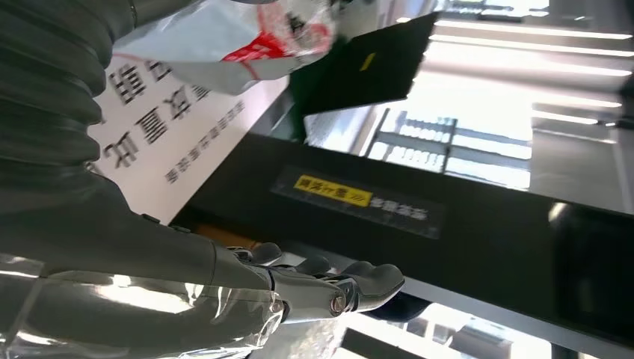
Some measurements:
<question>Using depth, how far is the spot at (583, 321) from the spot at (615, 319)? Give it in millimeters.</question>
<answer>25</answer>
<question>What depth does the camera see the spot at (615, 319) at? Give it in millimeters.</question>
<answer>270</answer>
<question>Find the distance between the spot at (583, 321) and the camera. Give it in millimeters.</question>
<answer>272</answer>
